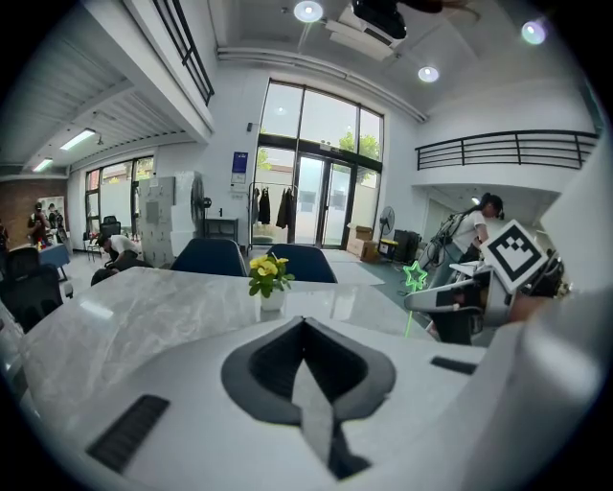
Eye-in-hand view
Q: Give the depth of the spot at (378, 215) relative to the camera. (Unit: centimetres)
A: around 393.1 cm
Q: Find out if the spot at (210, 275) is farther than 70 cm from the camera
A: nope
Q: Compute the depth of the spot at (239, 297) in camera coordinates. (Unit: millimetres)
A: around 402 mm
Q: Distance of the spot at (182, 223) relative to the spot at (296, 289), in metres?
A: around 2.866 m
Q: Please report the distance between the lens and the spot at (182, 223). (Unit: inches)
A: around 86.2 in
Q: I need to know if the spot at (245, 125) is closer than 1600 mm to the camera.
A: nope
